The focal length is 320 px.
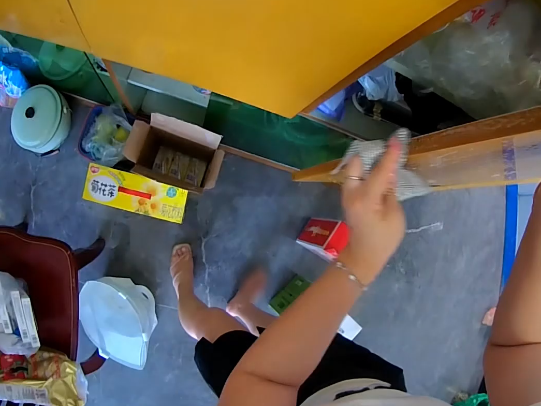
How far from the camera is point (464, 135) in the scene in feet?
0.687

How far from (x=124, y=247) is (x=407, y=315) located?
1319 millimetres

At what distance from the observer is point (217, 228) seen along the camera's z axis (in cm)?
122.8

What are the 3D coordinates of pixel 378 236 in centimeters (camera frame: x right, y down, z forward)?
(10.2, 3.3, 29.2)

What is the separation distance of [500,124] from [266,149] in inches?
43.03

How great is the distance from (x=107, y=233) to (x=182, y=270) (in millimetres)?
316

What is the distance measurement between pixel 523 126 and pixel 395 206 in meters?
0.154

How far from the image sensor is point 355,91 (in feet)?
1.947

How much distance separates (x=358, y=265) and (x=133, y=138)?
27.34 inches

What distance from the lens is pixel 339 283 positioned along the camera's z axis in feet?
1.039

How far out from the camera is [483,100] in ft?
1.185

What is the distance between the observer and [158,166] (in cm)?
109.8

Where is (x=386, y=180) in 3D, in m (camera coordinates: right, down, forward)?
(0.110, -0.021, 0.290)

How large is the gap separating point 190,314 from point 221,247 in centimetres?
40.5

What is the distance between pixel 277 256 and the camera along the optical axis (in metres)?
1.260

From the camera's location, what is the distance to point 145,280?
116.5 cm

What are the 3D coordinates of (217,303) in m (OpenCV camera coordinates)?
(-0.214, 0.383, 1.182)

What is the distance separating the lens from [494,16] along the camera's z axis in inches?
9.91
